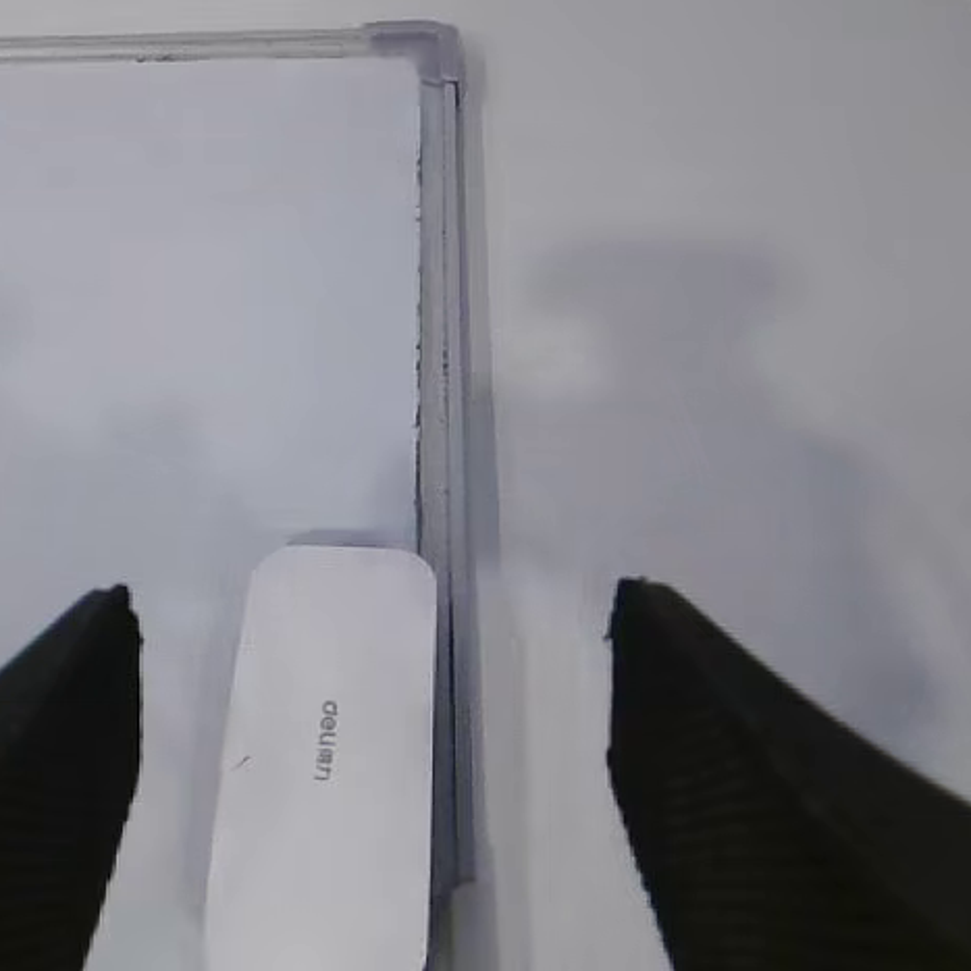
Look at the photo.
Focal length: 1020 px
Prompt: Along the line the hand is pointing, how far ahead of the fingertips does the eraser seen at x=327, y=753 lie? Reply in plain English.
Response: The approach depth from the fingertips to the eraser seen at x=327, y=753 is about 13.8 cm.

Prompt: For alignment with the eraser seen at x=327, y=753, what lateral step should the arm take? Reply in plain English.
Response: The lateral move that lines the hand up with the eraser seen at x=327, y=753 is 1.1 cm to the left.

